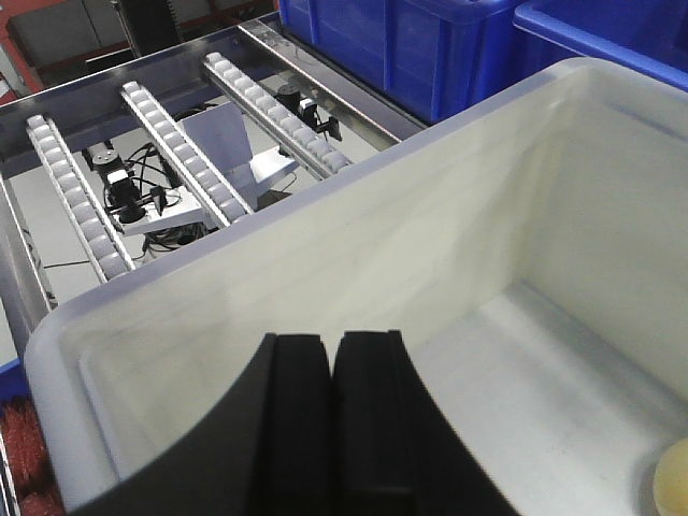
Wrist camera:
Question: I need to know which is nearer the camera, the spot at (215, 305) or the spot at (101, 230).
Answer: Of the spot at (215, 305) and the spot at (101, 230), the lower depth value goes to the spot at (215, 305).

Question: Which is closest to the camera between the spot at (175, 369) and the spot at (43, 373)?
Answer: Between the spot at (175, 369) and the spot at (43, 373), the one that comes first in depth is the spot at (43, 373).

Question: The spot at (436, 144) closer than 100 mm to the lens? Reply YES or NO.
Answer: NO

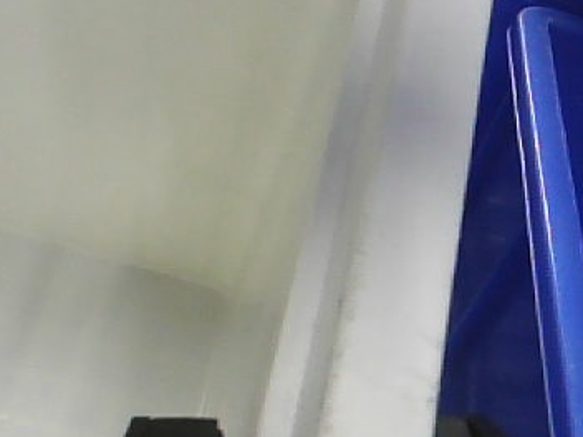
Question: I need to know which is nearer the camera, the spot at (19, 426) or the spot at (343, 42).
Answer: Of the spot at (19, 426) and the spot at (343, 42), the lower depth value goes to the spot at (343, 42).

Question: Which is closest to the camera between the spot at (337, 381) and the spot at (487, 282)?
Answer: Between the spot at (337, 381) and the spot at (487, 282), the one that comes first in depth is the spot at (337, 381).

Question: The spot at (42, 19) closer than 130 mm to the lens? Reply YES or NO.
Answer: NO

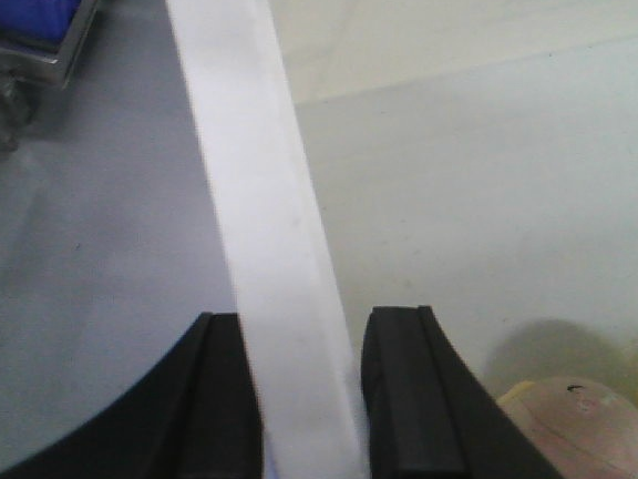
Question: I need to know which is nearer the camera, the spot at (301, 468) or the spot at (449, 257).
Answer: Of the spot at (301, 468) and the spot at (449, 257), the lower depth value goes to the spot at (301, 468).

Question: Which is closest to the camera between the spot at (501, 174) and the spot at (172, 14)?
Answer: Between the spot at (501, 174) and the spot at (172, 14), the one that comes first in depth is the spot at (172, 14).

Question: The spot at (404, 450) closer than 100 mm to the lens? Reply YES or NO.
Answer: YES

